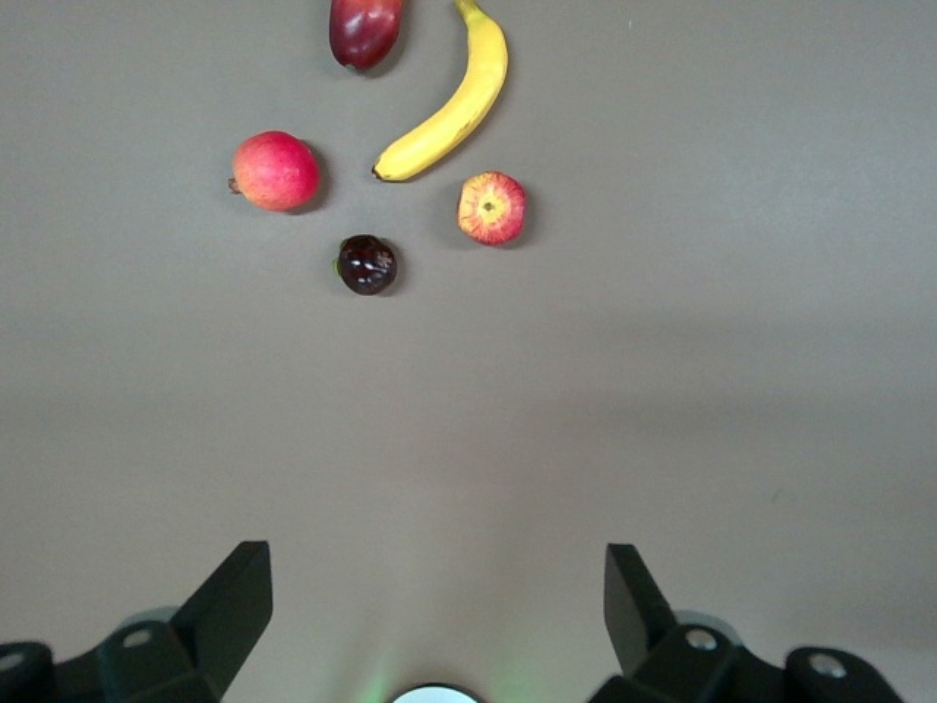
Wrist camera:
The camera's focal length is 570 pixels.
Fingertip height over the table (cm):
46.2
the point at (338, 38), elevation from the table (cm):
4.6
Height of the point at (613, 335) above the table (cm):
0.0
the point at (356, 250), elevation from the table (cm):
4.7
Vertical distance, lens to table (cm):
61.1
